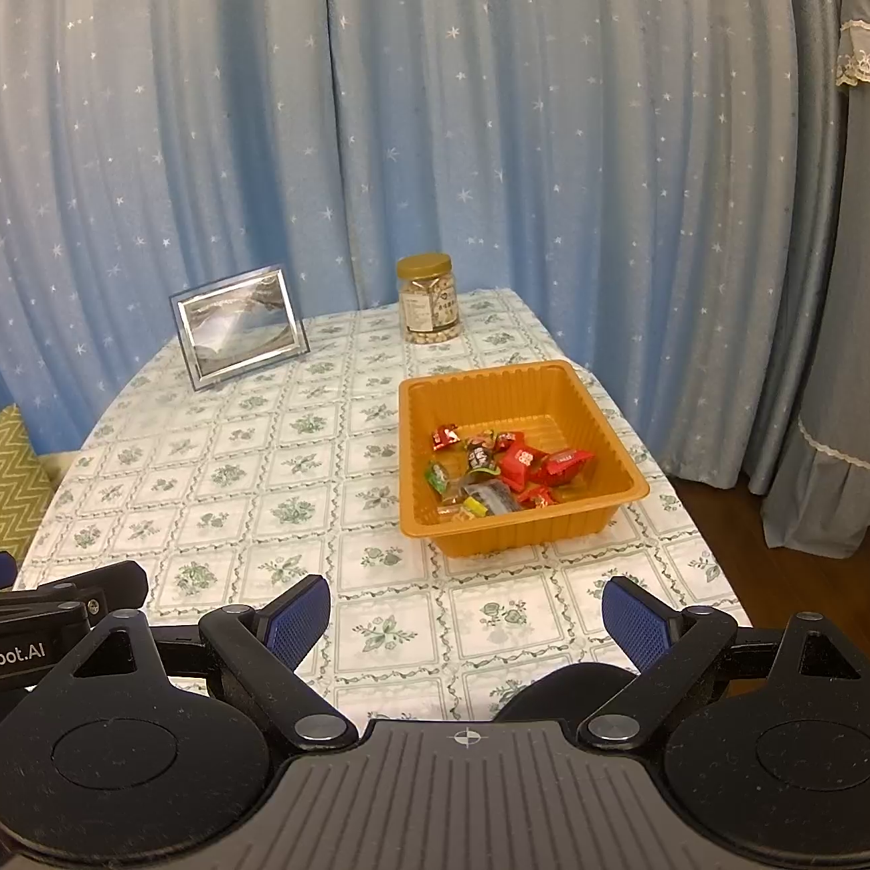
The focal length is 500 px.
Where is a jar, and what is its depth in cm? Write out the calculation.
Position in the image: (428, 309)
Edge pixels: (400, 302), (455, 295)
Size in the image = sqrt((455 - 400)^2 + (302 - 295)^2) = 55 px
Actual size ≈ 9.5 cm
Distance = focal length * actual size / size in the image = 500 * 9.5 / 55 = 86.4 cm
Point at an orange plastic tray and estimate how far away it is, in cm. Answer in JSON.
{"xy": [540, 400], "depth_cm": 63.5}
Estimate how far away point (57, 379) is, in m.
1.041
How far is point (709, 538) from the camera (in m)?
1.434
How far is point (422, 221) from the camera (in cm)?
101.6
